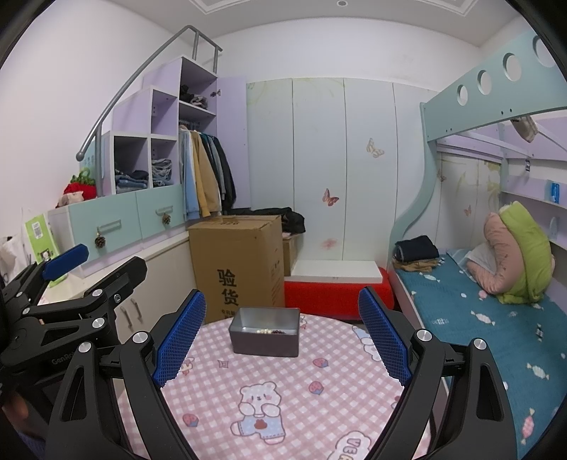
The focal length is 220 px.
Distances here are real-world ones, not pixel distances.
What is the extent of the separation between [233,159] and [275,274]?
3.161 ft

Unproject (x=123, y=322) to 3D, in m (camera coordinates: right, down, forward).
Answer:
(-0.632, 0.355, 0.672)

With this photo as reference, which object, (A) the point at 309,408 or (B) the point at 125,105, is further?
(B) the point at 125,105

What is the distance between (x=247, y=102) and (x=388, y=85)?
1150 millimetres

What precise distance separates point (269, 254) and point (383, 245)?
1015 millimetres

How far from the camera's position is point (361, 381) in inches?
12.65

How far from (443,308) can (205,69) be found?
220.1 cm

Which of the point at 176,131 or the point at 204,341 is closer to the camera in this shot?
the point at 204,341

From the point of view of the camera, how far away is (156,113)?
3.635ft

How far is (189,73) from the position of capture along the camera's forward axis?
120.6 centimetres

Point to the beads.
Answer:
[271,331]

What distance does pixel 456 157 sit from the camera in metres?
1.24

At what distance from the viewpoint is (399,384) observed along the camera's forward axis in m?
0.29

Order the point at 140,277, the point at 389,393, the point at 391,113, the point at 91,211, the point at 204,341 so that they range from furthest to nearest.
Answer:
1. the point at 391,113
2. the point at 91,211
3. the point at 204,341
4. the point at 389,393
5. the point at 140,277

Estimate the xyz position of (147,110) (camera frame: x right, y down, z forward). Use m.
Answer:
(-0.708, -0.670, 0.872)

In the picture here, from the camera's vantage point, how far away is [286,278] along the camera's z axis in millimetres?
1499

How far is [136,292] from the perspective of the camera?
770 millimetres

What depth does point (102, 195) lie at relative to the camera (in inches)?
28.24
